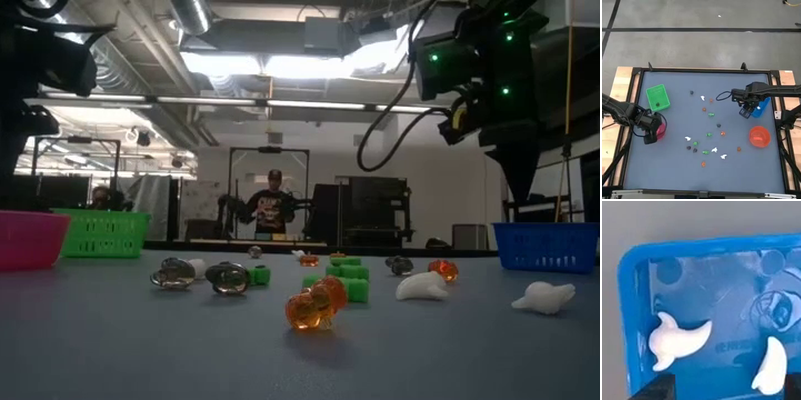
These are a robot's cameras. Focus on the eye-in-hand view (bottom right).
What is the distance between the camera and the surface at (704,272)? 18.6 cm
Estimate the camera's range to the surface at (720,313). 19.6 cm
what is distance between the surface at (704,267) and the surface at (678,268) 1.2 cm
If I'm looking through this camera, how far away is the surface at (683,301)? 18.8 cm
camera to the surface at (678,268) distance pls 18.2 cm
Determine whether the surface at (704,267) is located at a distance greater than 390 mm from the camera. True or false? False
